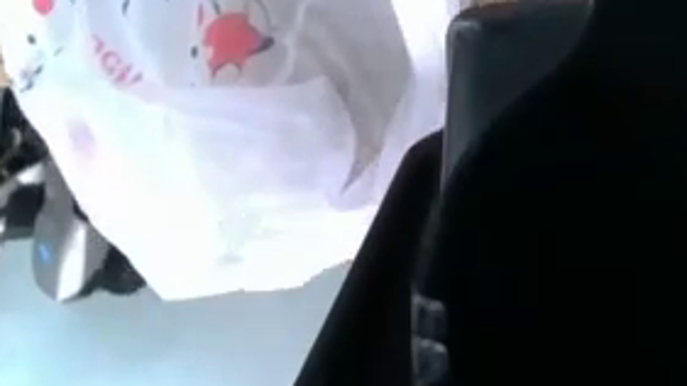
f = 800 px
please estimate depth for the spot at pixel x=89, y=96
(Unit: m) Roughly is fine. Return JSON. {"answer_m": 0.46}
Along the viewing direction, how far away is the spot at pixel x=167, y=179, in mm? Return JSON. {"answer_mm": 459}
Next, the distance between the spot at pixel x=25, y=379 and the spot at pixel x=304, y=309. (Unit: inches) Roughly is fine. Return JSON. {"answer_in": 58}
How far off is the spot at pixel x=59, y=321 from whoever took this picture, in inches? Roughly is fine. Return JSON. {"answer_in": 105}
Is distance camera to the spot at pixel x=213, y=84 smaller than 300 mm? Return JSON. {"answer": false}
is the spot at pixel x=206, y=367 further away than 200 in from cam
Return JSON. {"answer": false}
